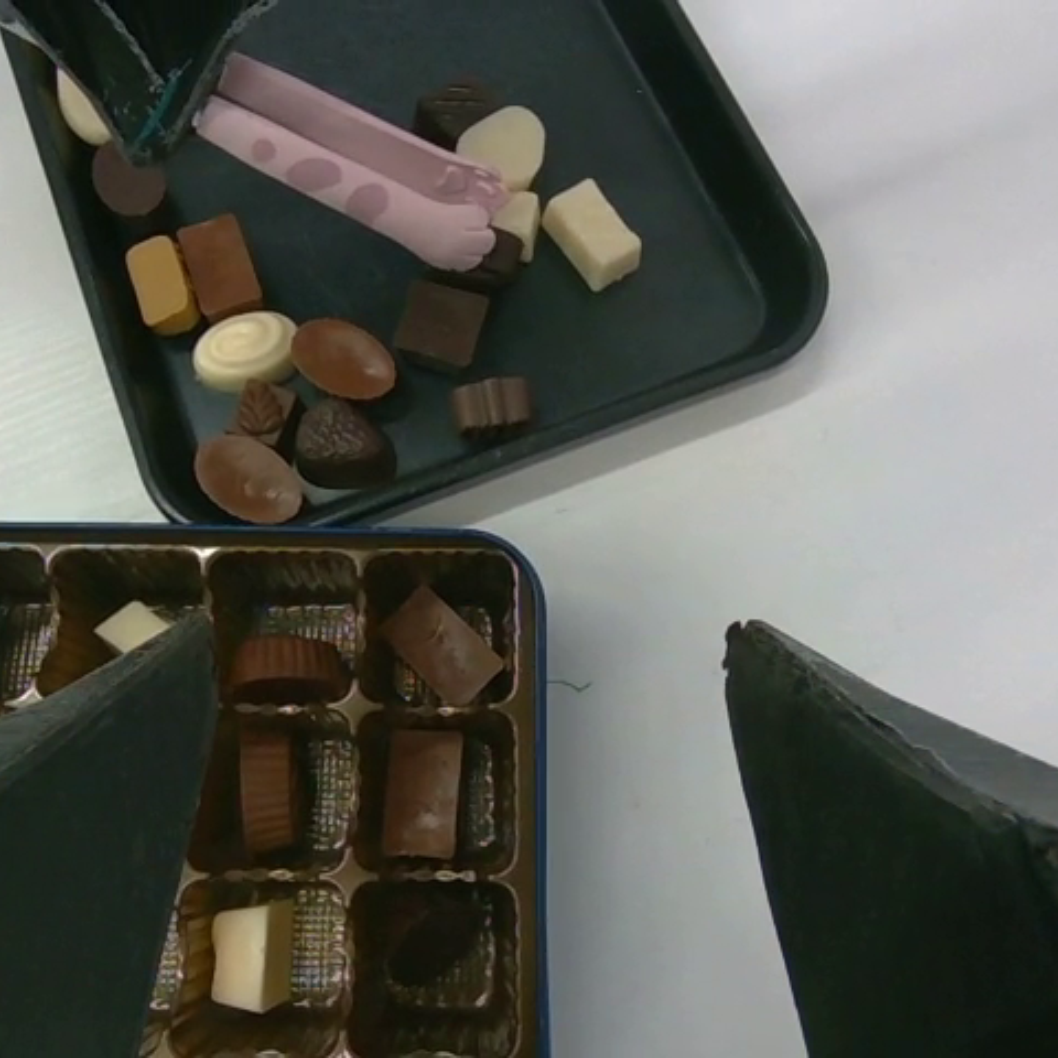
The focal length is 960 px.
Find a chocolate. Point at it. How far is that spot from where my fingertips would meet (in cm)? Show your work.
Where the fingertips would meet: at (467, 639), depth ≈ 15.0 cm
Chocolate: at (342, 358), depth ≈ 31.4 cm
Ahead = object depth - fingertip depth = 31.4 - 15.0 = 16.4 cm
Right of the fingertips ≈ -4.3 cm
Down from the fingertips ≈ -7.4 cm
Total distance = sqrt(ahead^2 + right^2 + down^2) = sqrt(16.4^2 + (-4.3)^2 + (-7.4)^2) = 18.5 cm
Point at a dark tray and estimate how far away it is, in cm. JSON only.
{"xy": [622, 351], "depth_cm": 33.7}
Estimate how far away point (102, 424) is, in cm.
32.5
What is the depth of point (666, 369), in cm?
33.5
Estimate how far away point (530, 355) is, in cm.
33.5
